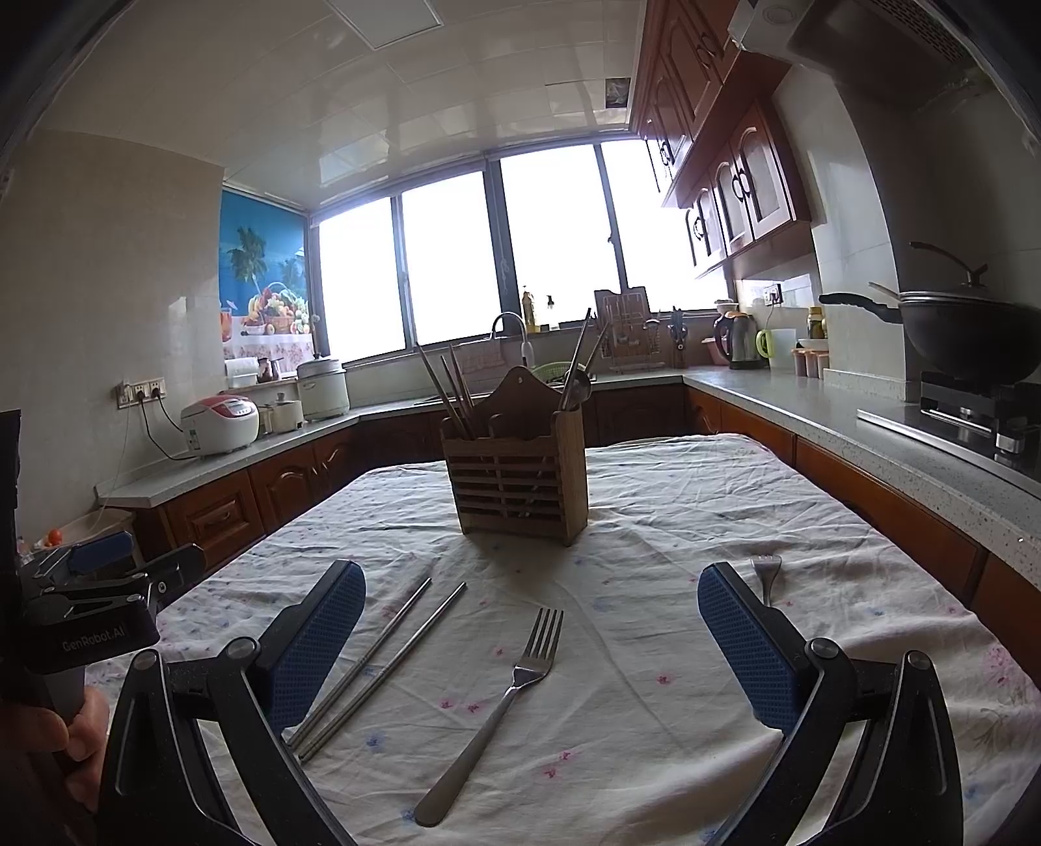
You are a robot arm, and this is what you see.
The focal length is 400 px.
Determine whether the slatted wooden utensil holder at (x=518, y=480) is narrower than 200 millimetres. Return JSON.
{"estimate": true}
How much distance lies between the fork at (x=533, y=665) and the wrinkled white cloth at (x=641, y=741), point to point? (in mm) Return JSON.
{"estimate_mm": 96}
